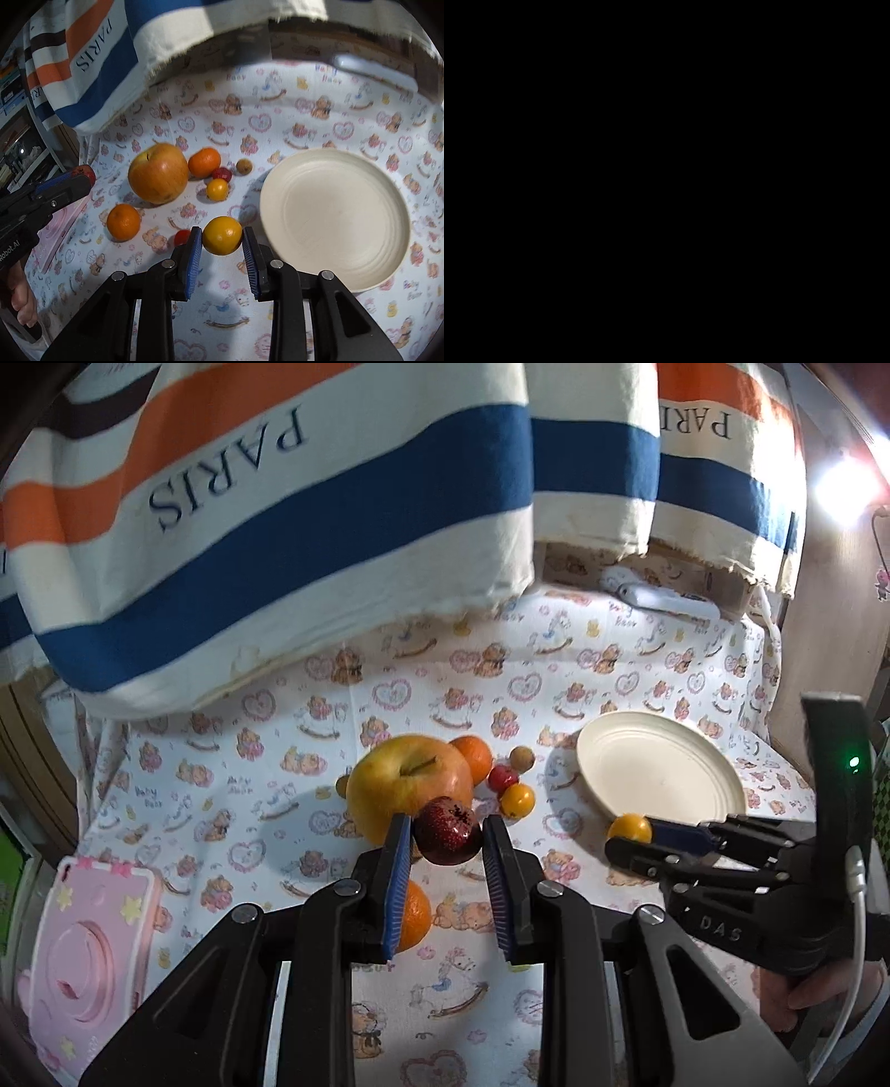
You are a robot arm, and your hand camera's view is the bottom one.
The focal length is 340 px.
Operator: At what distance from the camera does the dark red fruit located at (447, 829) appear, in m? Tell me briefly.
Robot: About 0.11 meters from the camera.
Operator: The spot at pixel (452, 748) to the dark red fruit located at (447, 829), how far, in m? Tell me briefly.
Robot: ~0.12 meters
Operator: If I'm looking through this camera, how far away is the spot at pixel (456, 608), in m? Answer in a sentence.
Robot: That's 0.18 meters.
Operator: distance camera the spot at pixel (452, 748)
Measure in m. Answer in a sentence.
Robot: It's roughly 0.23 meters from the lens.
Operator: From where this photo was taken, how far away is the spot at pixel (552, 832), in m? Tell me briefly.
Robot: Looks like 0.26 meters.
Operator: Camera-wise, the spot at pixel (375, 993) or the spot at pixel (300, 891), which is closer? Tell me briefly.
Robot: The spot at pixel (375, 993), I think.
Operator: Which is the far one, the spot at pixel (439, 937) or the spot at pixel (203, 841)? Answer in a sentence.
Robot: It would be the spot at pixel (203, 841).
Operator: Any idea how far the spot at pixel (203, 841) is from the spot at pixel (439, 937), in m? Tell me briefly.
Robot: Estimated: 0.22 meters.
